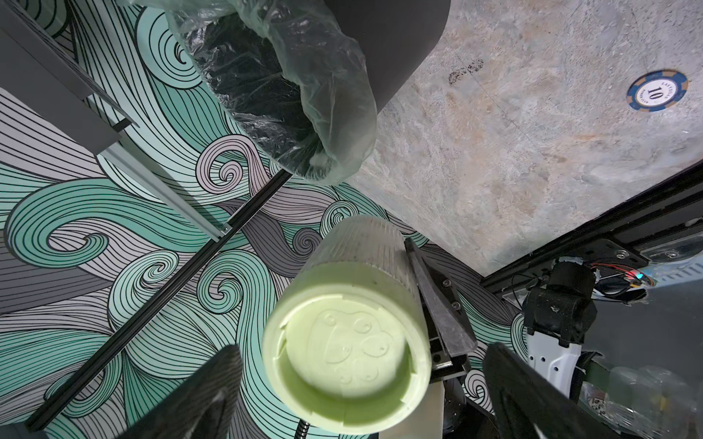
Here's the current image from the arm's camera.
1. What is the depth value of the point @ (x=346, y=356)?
Approximately 4.8 inches
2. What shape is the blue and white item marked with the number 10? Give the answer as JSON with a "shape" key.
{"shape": "round"}
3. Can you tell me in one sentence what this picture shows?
A close-up robot's view shows a pale green cylindrical object with a paw-like design on its end, above a surface with swirling green, grey and pinkish patterns, with a plastic-lined bin, a poker chip and another robot arm around it.
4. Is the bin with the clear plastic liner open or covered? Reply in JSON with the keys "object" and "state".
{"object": "bin with clear plastic liner", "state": "open"}
